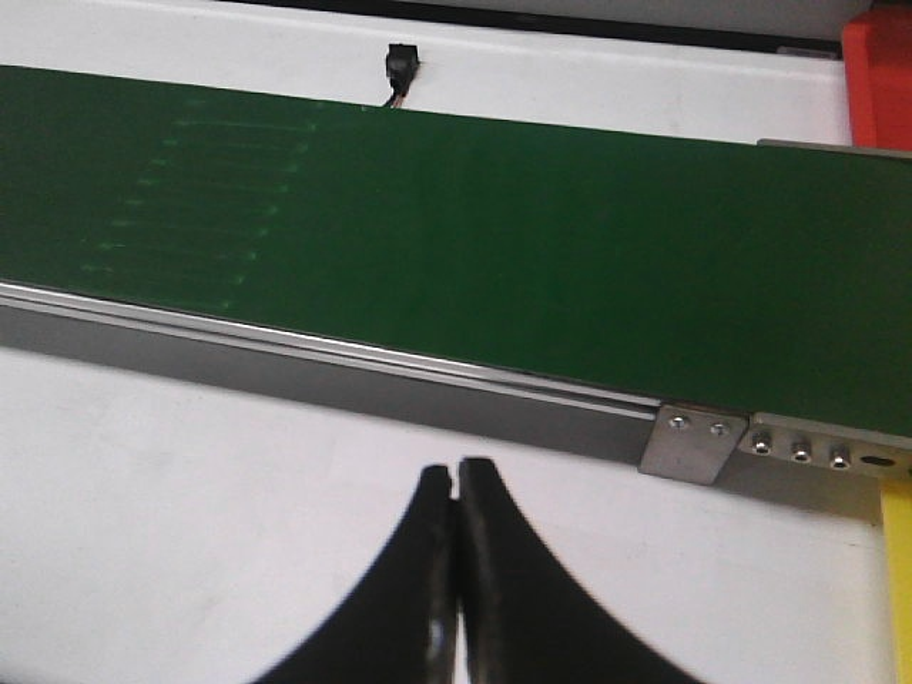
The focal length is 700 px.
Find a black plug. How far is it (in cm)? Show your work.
Position in the image: (403, 56)
Edges: (402, 44), (402, 96)
Size in pixels = 96 - 44 = 52 px
Physical size ≈ 3.6 cm
Distance from the camera = focal length * physical size / size in pixels = 700 * 3.6 / 52 = 48.5 cm
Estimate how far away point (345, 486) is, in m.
0.337
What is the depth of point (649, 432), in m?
0.298
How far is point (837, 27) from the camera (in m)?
0.458
